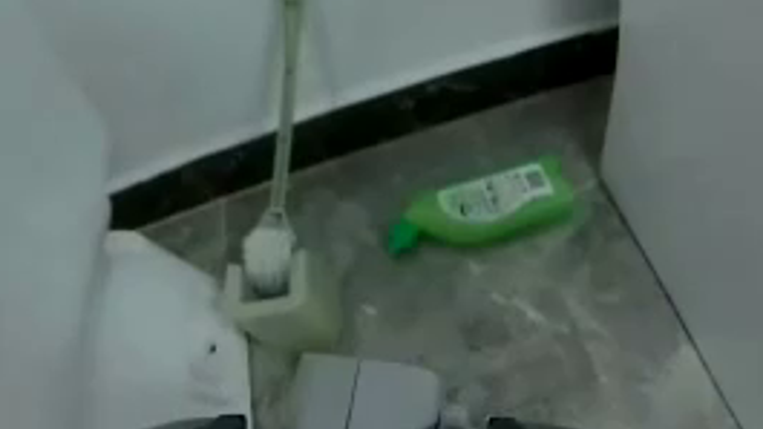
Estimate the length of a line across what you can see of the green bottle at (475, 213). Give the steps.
Actual span ~ 22.1 cm
Endpoints: (390, 239), (569, 185)
Span in the image = sqrt((569 - 390)**2 + (239 - 185)**2) = 187 px
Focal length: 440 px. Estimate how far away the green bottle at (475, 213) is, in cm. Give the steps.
Depth = focal length * actual span / span in the image = 440 * 22.1 / 187 = 52.0 cm
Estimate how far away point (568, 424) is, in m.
0.388
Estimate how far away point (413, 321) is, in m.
0.483
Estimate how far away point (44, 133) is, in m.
0.229
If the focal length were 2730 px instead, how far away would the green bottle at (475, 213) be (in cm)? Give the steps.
Depth = focal length * actual span / span in the image = 2730 * 22.1 / 187 = 322.6 cm
